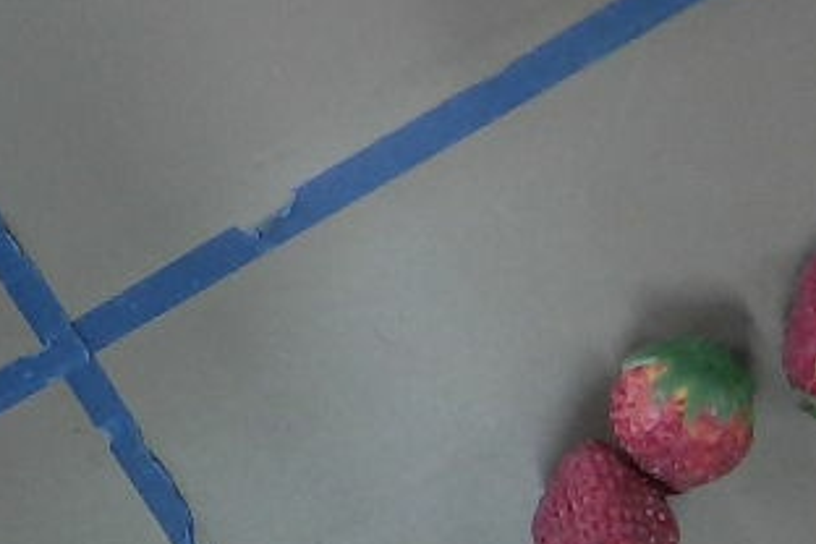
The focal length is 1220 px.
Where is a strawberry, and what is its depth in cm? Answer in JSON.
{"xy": [681, 393], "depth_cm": 26.4}
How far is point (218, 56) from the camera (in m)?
0.286
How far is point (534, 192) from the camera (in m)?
0.284
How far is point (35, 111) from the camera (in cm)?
29.2
